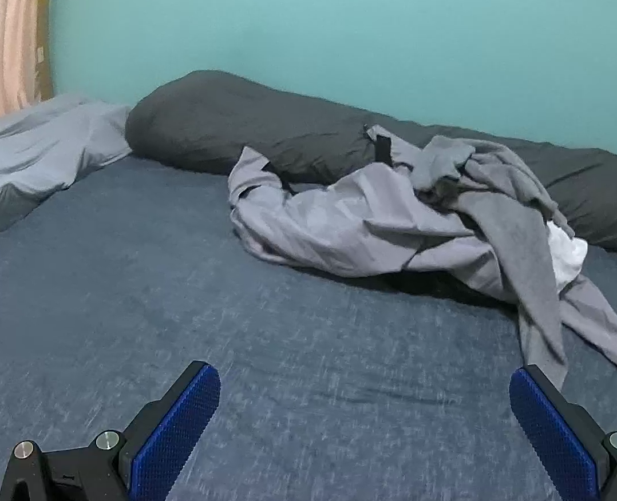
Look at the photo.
How far is the surface at [138, 324] from me, looking through this camera (inches)? Digits only.
=> 17.5
Can you tell how far the grey knit garment at pixel [529, 259] is from the camera (inches)? Digits only.
=> 19.8
depth of the surface at [394, 236]
(Unit: inches) Digits only.
=> 21.0
Is the surface at [166, 466] in front of the surface at [249, 319], as seen from the camera? Write 1 for yes and 0 for no.
=> 1
Which is nearer to us in this shot, the surface at [283, 171] or the surface at [204, 483]?
=> surface at [204, 483]
What's the depth to the surface at [410, 348] (inches)? Digits only.
=> 18.1
What distance separates the surface at [394, 236] from the surface at [138, 324] (inches)? Digits only.
=> 15.8
